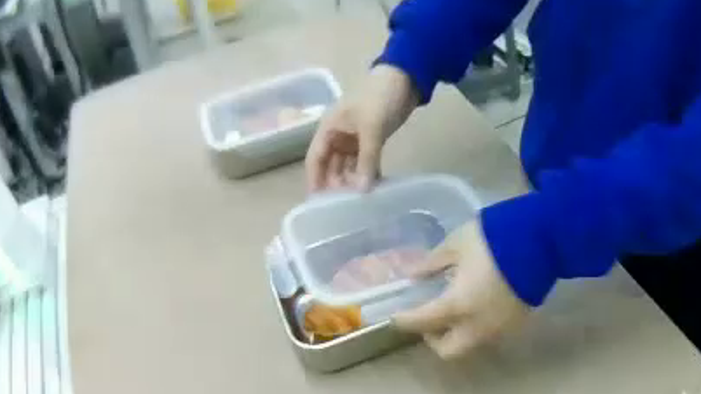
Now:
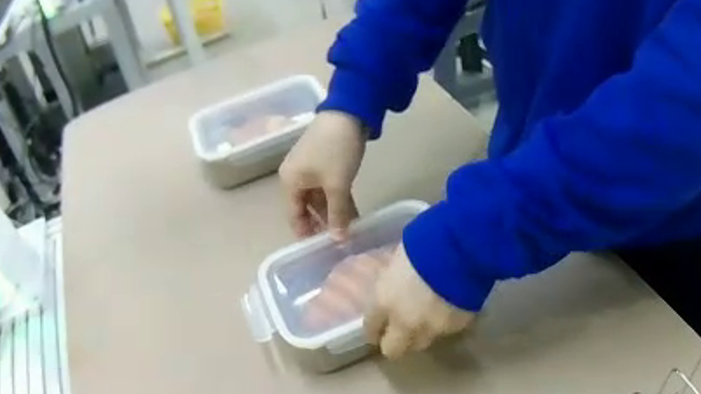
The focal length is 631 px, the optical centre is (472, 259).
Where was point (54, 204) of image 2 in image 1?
[57, 179]
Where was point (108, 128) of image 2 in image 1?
[118, 109]
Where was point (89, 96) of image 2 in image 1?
[98, 72]
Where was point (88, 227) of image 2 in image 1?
[93, 209]
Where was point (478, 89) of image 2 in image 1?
[488, 85]
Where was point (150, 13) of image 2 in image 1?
out of view
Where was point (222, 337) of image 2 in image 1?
[226, 331]
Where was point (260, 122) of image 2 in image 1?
[271, 114]
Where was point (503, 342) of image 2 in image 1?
[507, 352]
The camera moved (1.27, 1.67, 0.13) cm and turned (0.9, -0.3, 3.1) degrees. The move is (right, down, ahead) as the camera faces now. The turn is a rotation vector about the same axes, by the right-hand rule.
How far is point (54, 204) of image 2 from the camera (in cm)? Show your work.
Same point in image 1: (57, 179)
Lens distortion: too large to triangulate
Depth ~ 222.1 cm
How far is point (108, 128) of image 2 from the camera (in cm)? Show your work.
Same point in image 1: (118, 109)
Lens distortion: too large to triangulate
Depth ~ 94.1 cm
